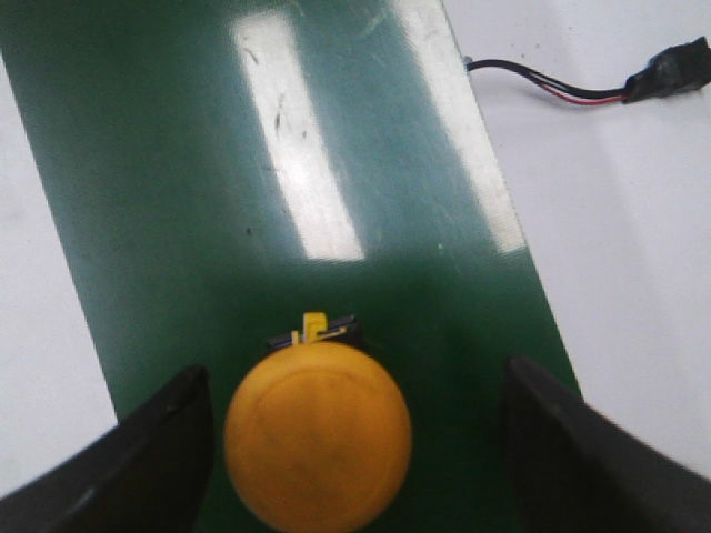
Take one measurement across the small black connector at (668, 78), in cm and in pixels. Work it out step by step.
Actual size ≈ 1.9 cm
Edges: (659, 53), (673, 93)
Apparent size = √((673 − 659)² + (93 − 53)²) = 42 px
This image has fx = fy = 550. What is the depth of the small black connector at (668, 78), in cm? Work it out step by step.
Depth = focal length × actual size / apparent size = 550 × 1.9 / 42 = 24.9 cm
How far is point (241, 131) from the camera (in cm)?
18.8
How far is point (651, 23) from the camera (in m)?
0.260
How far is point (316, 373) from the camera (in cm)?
10.9
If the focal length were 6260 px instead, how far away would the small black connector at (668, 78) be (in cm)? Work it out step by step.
Depth = focal length × actual size / apparent size = 6260 × 1.9 / 42 = 283.2 cm
